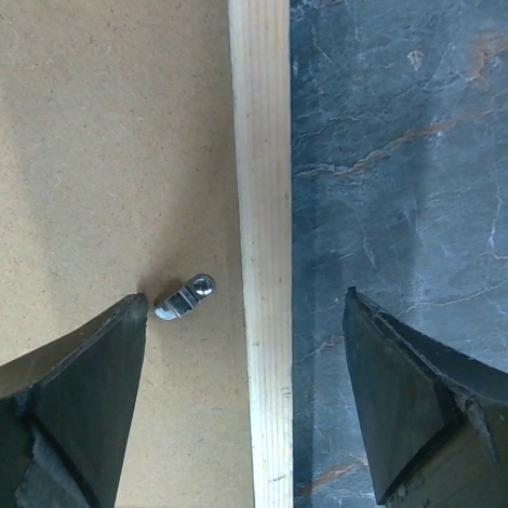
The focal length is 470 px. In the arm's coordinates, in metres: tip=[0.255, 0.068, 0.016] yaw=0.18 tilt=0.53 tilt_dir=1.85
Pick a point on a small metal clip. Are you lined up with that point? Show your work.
Small metal clip: at (199, 286)
Where the gripper would land: (244, 302)
Offset right in the image ~ -0.016 m
Offset up in the image ~ 0.003 m
Image right, in the arm's axes = (cos(yaw), sin(yaw)) = (cos(0.18), sin(0.18)) = (0.984, 0.179)
Image up, in the arm's axes = (-sin(yaw), cos(yaw)) = (-0.179, 0.984)
Move = offset right * image right + offset up * image up = -0.016 * (0.984, 0.179) + 0.003 * (-0.179, 0.984) = (-0.016, 0.000) m
New position = tip + move = (0.255, 0.068) + (-0.016, 0.000) = (0.239, 0.068) m
Length of the move = sqrt((-0.016)**2 + 0.000**2) = 0.016 m
Lined up (within 0.02 m)? 0.016 < 0.02, so yes
